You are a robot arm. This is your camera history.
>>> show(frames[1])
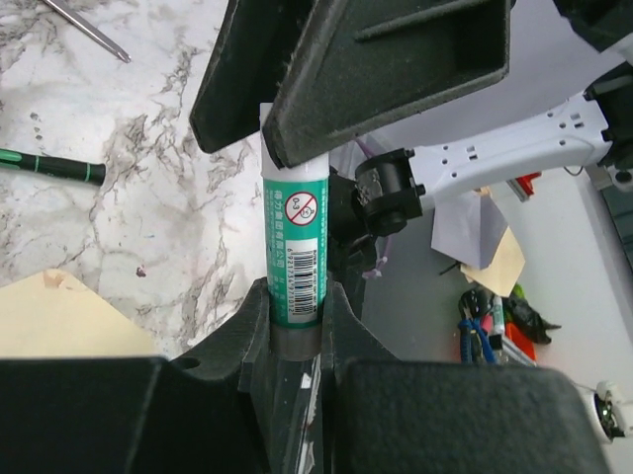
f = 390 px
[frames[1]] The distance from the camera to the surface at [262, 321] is 10 centimeters.
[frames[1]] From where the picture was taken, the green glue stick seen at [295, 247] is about 12 centimeters away.
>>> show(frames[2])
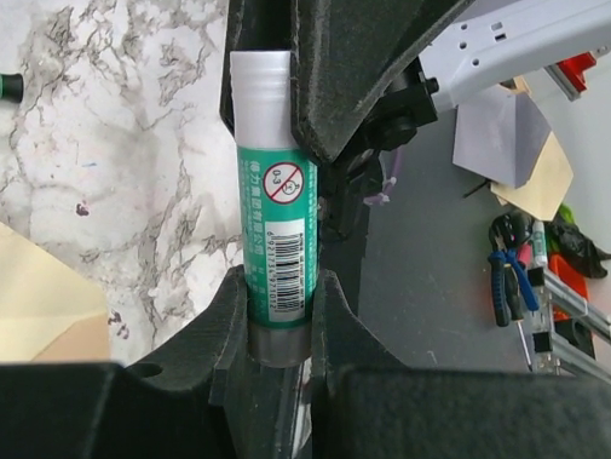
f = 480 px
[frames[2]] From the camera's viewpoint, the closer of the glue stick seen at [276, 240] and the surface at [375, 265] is the glue stick seen at [276, 240].
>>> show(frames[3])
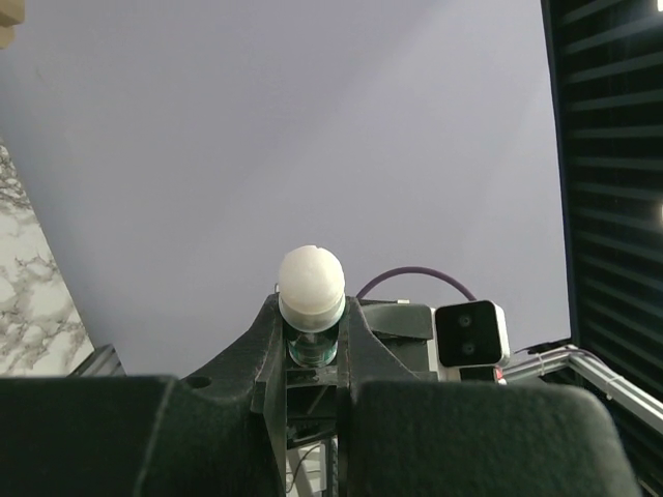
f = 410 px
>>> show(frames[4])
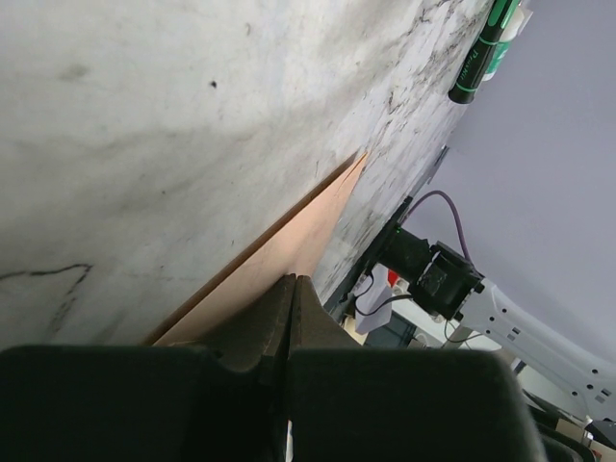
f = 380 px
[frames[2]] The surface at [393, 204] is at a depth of 59 centimeters.
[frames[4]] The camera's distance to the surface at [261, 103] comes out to 6 centimeters.
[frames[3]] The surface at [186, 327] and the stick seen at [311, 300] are 76 centimeters apart.
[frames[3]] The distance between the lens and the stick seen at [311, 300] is 10 centimeters.
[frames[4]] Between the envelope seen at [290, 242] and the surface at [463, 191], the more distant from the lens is the surface at [463, 191].
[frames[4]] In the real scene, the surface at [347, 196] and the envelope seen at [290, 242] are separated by 5 centimeters, point to point.
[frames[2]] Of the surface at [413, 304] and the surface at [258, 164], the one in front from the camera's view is the surface at [258, 164].
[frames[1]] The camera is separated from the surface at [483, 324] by 76 centimeters.
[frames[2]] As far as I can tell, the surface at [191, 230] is 39 centimeters from the camera.
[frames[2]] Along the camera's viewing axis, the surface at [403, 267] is 56 centimeters out.
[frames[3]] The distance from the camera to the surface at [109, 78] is 67 centimeters.
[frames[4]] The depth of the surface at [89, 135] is 4 centimeters.
